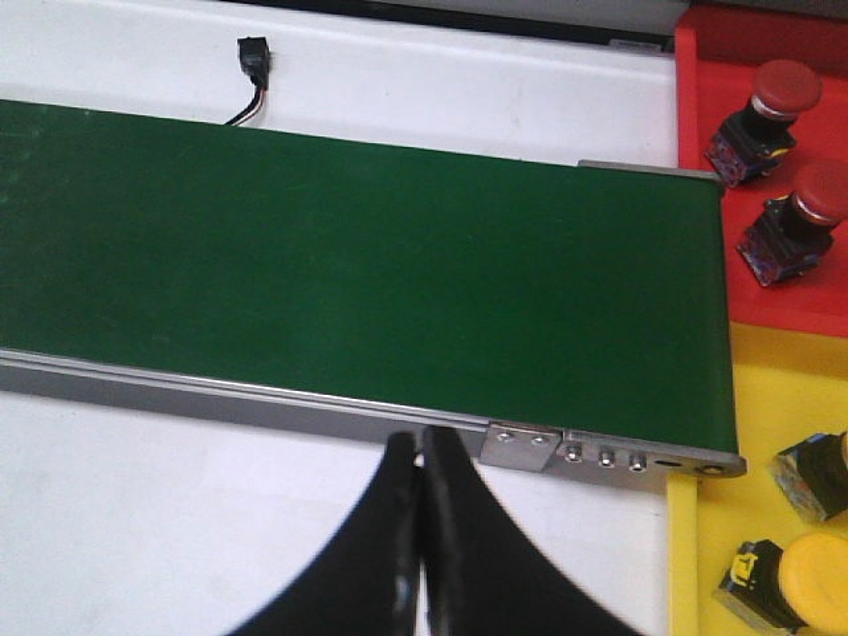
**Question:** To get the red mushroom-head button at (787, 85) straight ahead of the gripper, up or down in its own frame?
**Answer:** Up

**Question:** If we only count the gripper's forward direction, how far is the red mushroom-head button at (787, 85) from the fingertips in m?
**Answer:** 0.293 m

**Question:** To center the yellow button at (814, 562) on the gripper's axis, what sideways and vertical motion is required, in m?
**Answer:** Right by 0.151 m / down by 0.115 m

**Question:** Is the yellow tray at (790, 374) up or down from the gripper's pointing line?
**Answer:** Down

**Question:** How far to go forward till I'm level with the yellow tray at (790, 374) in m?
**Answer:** 0.238 m

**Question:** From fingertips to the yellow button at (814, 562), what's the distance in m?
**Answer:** 0.219 m

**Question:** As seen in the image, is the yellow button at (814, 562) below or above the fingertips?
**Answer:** Below

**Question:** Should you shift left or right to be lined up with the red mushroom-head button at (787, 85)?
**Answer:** Right

